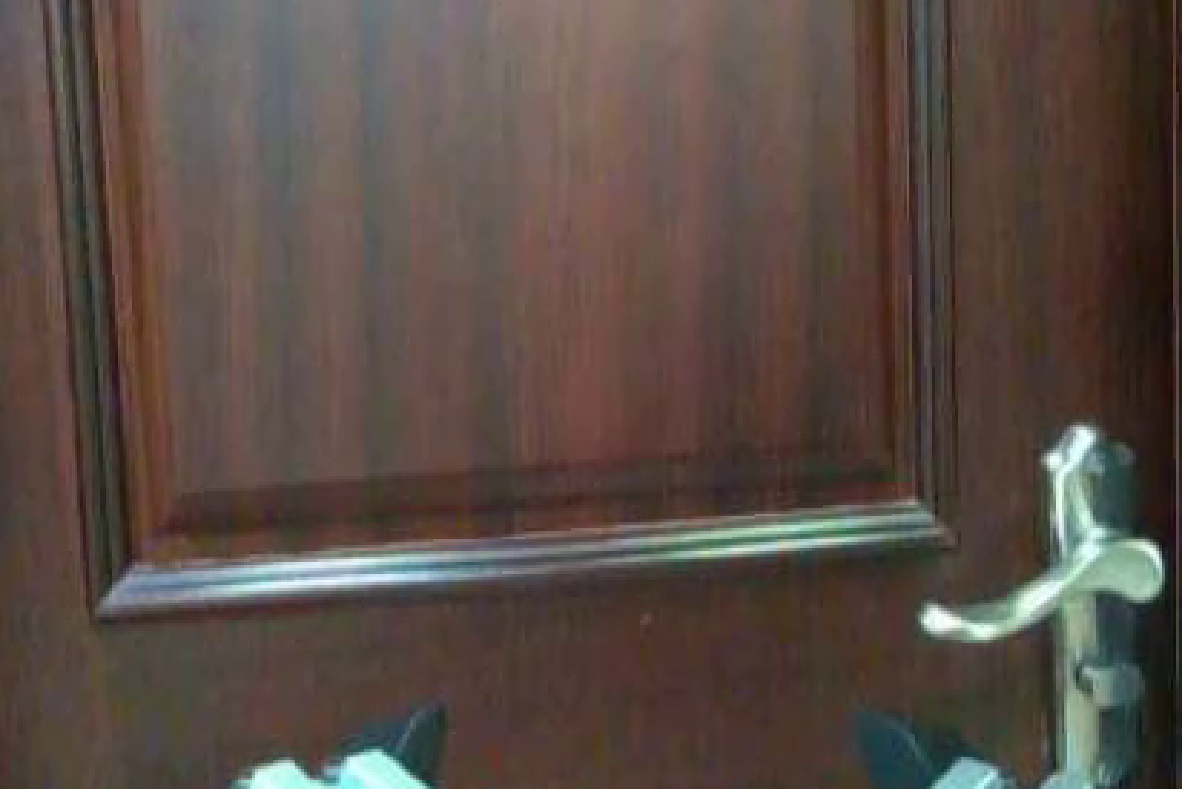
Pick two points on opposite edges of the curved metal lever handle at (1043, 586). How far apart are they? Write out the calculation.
Real size ≈ 11.4 cm
Endpoints: (919, 619), (1160, 556)
Size in the image = √((1160 − 919)² + (619 − 556)²) = 249 px
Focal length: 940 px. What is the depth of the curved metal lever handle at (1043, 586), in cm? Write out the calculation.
Distance from the camera = focal length × real size / size in the image = 940 × 11.4 / 249 = 43.0 cm
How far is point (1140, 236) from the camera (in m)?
0.47
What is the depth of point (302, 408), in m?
0.47
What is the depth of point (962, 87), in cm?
46.7
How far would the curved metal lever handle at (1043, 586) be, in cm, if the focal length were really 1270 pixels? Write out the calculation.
Distance from the camera = focal length × real size / size in the image = 1270 × 11.4 / 249 = 58.1 cm
